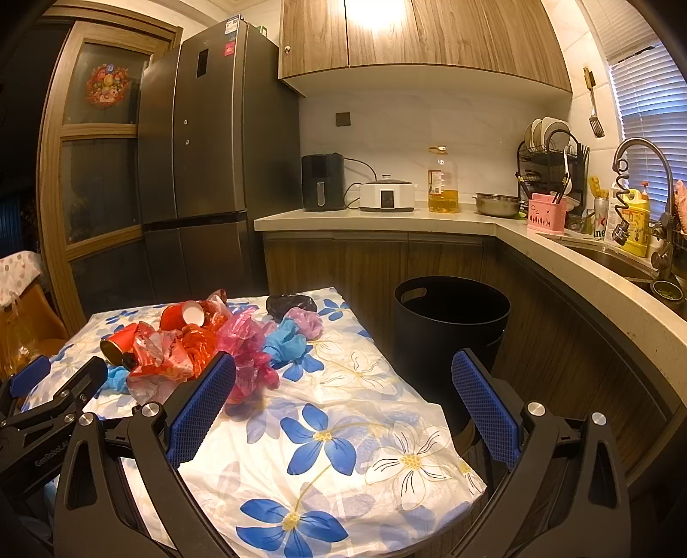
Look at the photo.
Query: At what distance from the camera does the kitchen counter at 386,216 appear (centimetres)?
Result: 97.8cm
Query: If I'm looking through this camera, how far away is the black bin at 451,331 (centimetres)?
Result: 36.3cm
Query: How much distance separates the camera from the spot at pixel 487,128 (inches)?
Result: 46.2in
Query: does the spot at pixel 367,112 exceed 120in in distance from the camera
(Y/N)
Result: N
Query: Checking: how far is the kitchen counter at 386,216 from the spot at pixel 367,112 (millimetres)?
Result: 808mm
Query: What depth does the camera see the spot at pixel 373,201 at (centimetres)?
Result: 117.8cm
